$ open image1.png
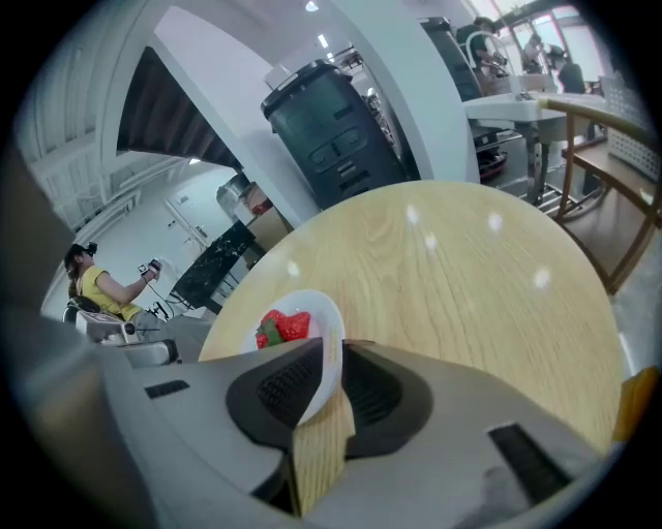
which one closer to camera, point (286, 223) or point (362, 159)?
Point (362, 159)
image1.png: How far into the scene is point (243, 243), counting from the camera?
769mm
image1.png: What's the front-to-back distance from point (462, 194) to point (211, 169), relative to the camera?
2712mm
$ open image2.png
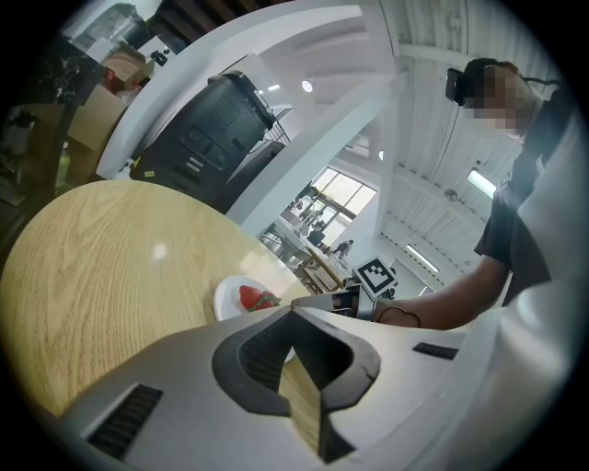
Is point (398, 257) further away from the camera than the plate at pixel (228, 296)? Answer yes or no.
Yes
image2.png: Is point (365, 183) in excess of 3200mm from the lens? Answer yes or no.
Yes
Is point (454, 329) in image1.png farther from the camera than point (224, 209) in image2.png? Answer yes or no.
No
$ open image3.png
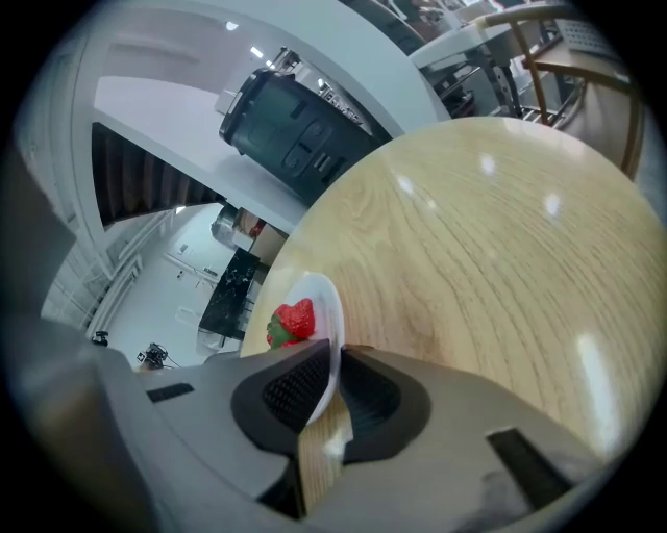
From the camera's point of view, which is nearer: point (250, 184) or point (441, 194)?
Point (441, 194)
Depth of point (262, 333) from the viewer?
260mm
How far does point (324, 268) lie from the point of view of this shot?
196mm
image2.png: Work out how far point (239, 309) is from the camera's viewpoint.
172mm
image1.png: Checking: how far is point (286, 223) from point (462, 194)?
939mm
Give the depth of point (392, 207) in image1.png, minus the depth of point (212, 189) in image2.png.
-613mm
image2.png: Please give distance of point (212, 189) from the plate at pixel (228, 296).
924mm
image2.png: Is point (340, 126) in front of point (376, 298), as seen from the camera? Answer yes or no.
No
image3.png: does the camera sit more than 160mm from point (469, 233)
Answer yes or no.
No
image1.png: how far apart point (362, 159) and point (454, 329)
912mm
